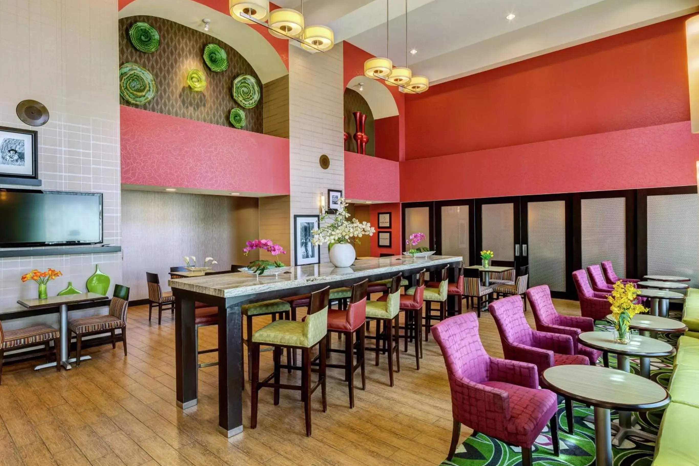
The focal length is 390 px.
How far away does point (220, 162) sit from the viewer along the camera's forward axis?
21.8ft

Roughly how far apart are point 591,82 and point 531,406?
8.07 metres

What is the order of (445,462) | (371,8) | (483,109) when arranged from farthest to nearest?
(483,109) > (371,8) > (445,462)

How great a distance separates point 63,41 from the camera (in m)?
4.75

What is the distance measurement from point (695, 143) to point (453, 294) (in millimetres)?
5176

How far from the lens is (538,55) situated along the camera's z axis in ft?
28.1

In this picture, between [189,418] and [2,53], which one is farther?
[2,53]

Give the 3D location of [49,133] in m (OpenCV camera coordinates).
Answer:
(-3.55, -1.18, 4.65)

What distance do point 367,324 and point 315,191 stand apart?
345 centimetres

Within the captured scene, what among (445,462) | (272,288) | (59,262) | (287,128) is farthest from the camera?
(287,128)

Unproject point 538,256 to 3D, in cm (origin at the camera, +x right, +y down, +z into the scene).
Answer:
(415, 53, 850)

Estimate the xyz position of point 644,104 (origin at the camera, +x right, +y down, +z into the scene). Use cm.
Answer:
(562, -244, 743)

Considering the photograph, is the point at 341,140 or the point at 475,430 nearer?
the point at 475,430

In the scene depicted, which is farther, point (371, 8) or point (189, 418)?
point (371, 8)

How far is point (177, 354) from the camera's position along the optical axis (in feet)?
10.6

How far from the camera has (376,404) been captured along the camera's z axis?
3343 mm

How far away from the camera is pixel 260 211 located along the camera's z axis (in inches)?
326

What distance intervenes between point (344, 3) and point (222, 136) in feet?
9.87

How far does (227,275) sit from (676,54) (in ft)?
28.6

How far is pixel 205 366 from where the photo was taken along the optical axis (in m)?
3.56

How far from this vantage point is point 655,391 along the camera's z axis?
2.05 meters

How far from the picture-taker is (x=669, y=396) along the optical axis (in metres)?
2.24

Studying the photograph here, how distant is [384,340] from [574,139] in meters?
6.15
